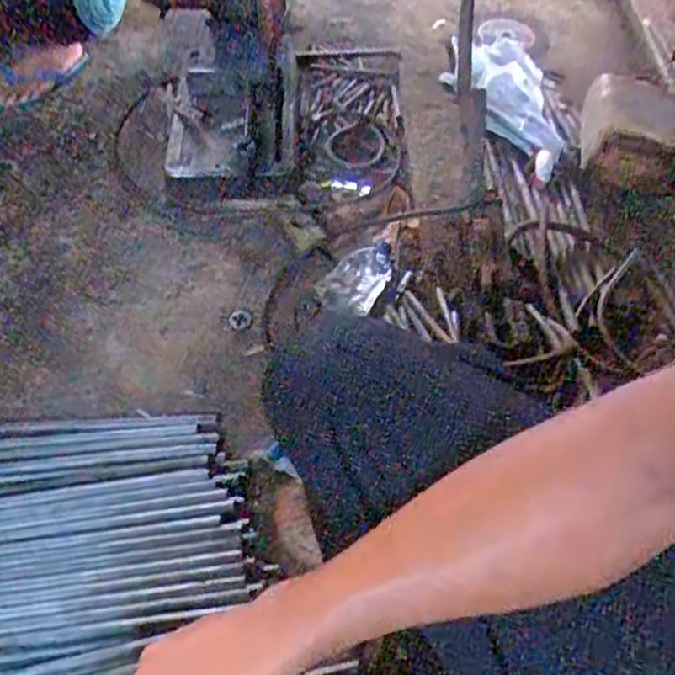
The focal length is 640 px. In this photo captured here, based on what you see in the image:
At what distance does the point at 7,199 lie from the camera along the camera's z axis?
1.25 meters

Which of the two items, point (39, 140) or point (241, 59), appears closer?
point (241, 59)

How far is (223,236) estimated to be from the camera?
3.770 feet

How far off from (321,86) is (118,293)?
2.187ft

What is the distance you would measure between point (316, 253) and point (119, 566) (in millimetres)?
590

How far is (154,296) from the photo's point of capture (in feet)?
3.62

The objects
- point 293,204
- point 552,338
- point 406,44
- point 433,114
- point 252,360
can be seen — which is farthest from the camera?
point 406,44

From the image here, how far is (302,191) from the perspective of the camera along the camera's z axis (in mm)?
1228

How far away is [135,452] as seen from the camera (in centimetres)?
90.2

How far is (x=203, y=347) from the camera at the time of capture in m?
1.05

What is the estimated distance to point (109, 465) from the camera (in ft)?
2.91

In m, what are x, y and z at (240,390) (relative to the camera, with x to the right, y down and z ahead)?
(-0.152, 0.083, 1.008)

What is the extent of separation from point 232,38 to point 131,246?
0.44m

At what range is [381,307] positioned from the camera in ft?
3.38

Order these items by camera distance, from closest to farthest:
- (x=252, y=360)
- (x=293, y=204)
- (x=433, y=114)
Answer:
(x=252, y=360)
(x=293, y=204)
(x=433, y=114)

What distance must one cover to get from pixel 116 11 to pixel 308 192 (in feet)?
2.30

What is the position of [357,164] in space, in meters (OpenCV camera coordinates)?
(0.040, -0.351, 1.304)

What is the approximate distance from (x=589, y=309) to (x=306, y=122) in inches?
27.31

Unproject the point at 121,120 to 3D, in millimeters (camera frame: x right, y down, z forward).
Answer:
(-466, -468, 1388)

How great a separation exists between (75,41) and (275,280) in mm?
838

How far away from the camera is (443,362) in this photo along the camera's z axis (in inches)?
36.53

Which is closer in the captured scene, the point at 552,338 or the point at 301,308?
the point at 552,338

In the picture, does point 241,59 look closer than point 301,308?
No
